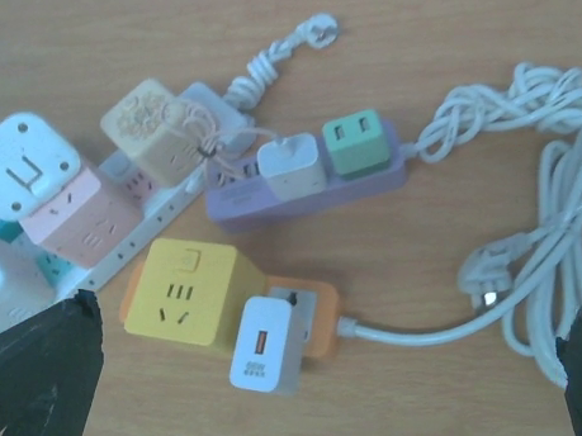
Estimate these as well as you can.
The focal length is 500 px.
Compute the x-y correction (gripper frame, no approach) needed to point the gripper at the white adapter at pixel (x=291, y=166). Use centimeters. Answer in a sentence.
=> The gripper should go 2.9cm left and 8.5cm down.
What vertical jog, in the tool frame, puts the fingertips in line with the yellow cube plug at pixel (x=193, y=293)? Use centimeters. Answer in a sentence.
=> Move the gripper 12.8cm down.
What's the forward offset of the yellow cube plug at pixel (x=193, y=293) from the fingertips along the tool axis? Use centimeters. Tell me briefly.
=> Around 15.4cm forward.
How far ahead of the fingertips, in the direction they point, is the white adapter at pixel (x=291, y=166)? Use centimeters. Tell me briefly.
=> 23.3cm or so.
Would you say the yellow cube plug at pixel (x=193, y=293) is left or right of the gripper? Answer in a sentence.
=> Pretty sure it's left.
